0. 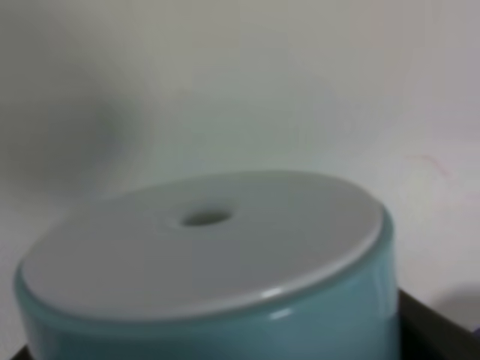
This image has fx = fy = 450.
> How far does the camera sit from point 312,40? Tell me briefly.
Somewhere near 199 mm.
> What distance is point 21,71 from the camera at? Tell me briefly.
194 mm or so.
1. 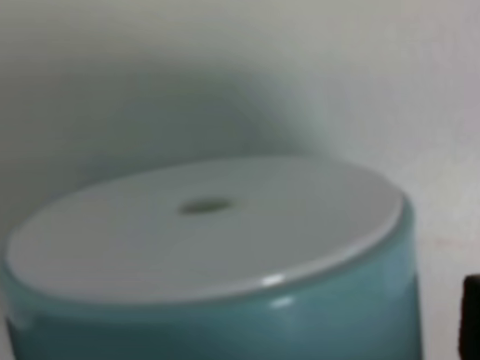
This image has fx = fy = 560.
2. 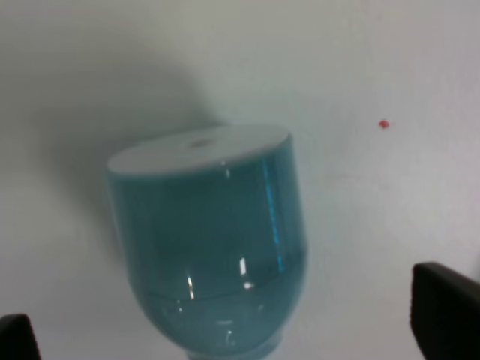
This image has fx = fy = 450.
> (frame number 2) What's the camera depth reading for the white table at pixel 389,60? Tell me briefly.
Somewhere near 188 mm.
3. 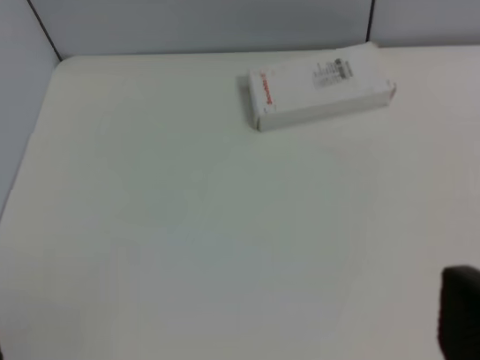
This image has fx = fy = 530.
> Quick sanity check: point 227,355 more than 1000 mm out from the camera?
no
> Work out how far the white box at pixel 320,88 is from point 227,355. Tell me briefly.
They're about 306 mm apart.
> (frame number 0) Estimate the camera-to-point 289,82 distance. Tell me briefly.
It's 204 mm away.
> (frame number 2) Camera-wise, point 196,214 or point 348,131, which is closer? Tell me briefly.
The nearer one is point 196,214.
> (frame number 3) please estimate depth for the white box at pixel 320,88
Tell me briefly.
604 mm, roughly.
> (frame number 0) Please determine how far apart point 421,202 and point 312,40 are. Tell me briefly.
Roughly 96 mm in a straight line.
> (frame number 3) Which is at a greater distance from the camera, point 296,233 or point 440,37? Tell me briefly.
Point 440,37 is the more distant one.
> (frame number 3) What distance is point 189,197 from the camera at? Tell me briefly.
Estimated at 575 mm.
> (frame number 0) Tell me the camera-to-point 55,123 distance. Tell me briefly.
202 mm or so.
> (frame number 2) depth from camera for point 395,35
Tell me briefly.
About 186 mm.
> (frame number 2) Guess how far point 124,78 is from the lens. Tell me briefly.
The camera is 184 mm from point 124,78.
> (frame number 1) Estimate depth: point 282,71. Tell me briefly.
Close to 136 mm.
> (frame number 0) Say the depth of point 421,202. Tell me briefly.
It's roughly 226 mm from the lens.
